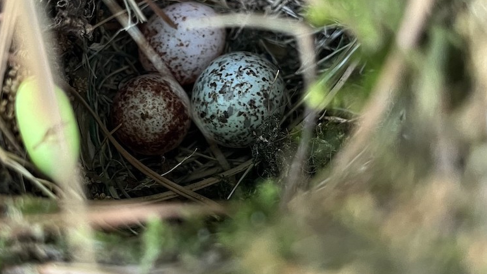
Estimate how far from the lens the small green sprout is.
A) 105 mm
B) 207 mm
A
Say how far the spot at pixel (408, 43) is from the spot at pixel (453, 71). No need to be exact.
6 mm.
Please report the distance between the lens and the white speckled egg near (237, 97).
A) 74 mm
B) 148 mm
B
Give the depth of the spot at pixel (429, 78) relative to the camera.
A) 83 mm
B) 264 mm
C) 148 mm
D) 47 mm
A
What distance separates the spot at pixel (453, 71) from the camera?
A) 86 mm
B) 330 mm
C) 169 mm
A
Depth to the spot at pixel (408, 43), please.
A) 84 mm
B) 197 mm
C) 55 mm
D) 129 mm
A
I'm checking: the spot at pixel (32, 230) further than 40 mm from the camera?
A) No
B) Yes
B
